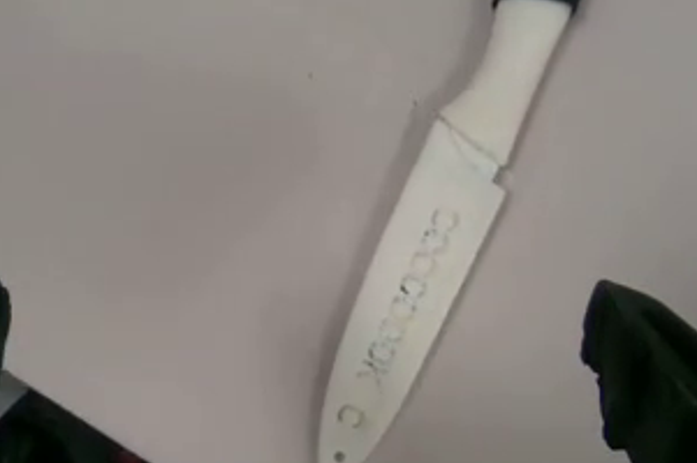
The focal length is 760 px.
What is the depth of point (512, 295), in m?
0.219
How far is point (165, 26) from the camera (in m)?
0.228
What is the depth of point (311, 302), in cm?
22.7
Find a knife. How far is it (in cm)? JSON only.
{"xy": [450, 197], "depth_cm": 21.7}
